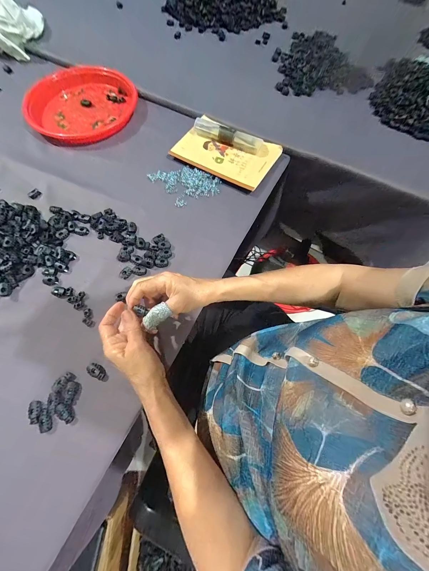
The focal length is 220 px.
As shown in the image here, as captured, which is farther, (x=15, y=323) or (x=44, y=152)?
(x=44, y=152)

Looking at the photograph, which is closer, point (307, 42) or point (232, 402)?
point (232, 402)

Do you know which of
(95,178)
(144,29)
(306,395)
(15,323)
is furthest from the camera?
(144,29)

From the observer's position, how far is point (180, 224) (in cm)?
47.6

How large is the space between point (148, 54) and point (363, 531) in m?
1.54

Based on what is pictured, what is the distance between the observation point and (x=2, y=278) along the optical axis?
0.38 m

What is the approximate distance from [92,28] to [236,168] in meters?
1.20

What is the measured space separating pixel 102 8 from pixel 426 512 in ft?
5.23

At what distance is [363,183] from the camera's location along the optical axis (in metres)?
0.50

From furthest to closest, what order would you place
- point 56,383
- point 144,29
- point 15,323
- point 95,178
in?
point 144,29 → point 95,178 → point 15,323 → point 56,383

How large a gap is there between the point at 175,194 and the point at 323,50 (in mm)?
597

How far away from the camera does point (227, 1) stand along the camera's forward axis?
2.338ft

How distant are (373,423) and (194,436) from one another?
0.673ft

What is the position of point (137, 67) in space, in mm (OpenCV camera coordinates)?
(-381, -1077, 1108)

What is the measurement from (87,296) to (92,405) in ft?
0.56

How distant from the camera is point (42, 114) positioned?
53.2cm

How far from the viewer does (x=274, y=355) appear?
0.995 ft

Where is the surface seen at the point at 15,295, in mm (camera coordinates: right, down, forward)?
(-336, 17, 380)

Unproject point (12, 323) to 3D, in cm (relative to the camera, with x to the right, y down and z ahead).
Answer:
(-32.8, 6.2, 36.4)

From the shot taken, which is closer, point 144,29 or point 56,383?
point 56,383

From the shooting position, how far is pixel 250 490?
257 mm

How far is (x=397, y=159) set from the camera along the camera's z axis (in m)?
0.56

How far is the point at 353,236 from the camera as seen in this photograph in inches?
24.54
